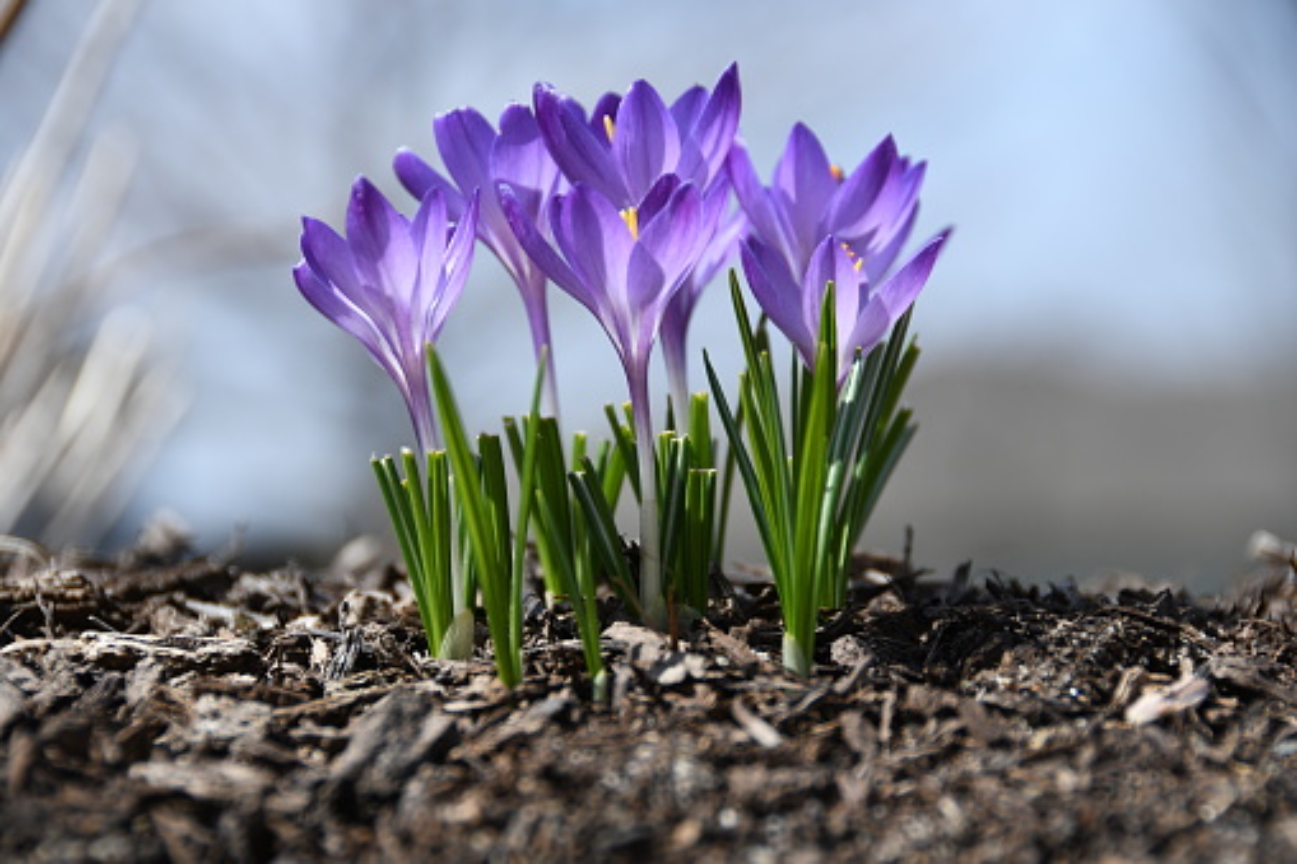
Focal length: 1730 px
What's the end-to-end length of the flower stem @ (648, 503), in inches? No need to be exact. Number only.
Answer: 2
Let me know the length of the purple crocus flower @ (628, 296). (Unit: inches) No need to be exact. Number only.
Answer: 3
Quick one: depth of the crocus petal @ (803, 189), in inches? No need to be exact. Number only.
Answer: 14
